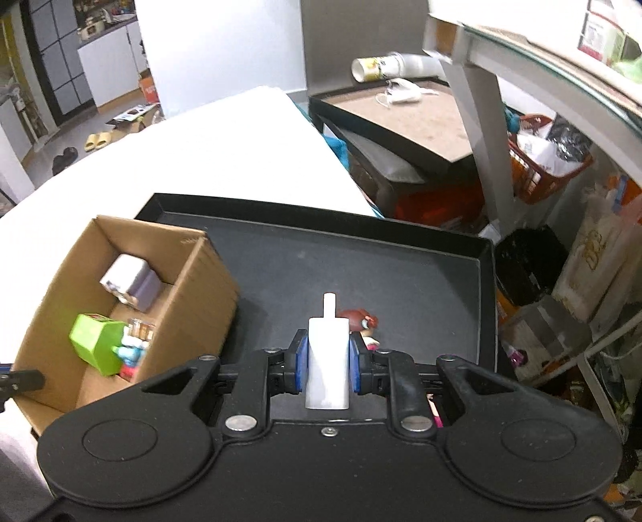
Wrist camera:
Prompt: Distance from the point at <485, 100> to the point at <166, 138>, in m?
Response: 0.555

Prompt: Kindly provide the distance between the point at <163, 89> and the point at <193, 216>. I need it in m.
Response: 1.340

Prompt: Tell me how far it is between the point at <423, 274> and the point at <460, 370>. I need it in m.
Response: 0.218

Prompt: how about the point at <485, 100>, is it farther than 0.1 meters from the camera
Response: yep

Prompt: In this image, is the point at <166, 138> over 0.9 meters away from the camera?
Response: nope

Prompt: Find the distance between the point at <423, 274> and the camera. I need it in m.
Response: 0.289

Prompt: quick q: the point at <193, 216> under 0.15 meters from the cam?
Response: nope

